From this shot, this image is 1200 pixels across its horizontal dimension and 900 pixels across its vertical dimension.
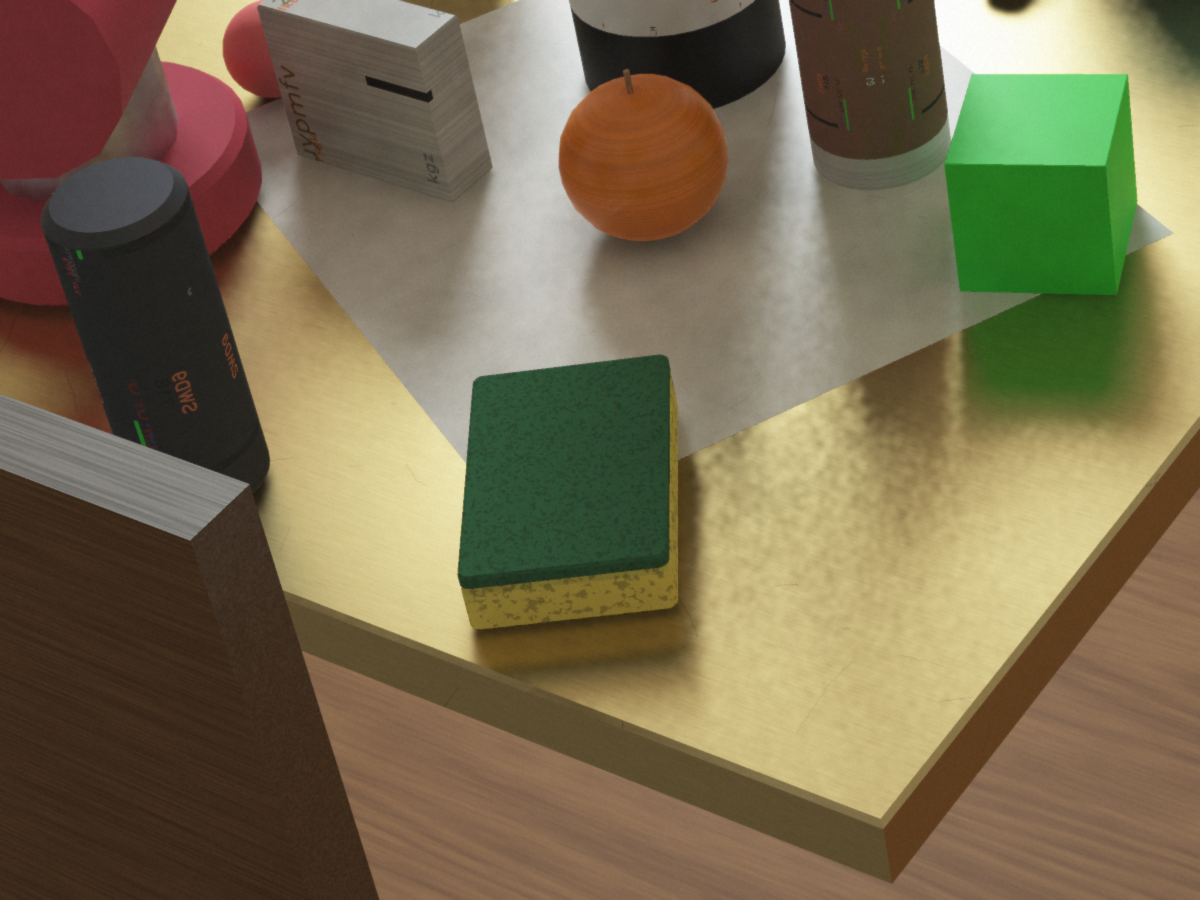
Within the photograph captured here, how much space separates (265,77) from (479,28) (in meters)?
0.10

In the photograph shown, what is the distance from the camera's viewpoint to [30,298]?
51.63 inches

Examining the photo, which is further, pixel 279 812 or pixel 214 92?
pixel 214 92

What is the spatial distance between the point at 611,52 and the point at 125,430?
11.52 inches

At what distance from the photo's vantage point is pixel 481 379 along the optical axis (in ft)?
3.89

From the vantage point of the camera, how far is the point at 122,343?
113.6cm

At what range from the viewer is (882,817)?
3.346 feet

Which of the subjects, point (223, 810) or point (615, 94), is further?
point (615, 94)

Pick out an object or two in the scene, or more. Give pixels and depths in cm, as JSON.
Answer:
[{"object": "sponge", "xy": [571, 493], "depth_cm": 112.7}, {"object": "cube", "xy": [1042, 183], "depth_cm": 117.8}]

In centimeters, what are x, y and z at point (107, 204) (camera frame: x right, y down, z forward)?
(-17.2, -8.6, 112.2)

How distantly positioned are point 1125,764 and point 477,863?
436 millimetres

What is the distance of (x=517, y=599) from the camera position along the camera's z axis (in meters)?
1.11

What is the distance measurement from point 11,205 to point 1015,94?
413 mm

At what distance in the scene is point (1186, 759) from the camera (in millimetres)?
2110

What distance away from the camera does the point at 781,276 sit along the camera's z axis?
1.25 m

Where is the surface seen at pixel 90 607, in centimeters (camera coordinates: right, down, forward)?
(-11.6, 3.6, 72.9)

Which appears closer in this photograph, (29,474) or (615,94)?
(29,474)

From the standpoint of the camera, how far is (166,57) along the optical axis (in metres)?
1.45
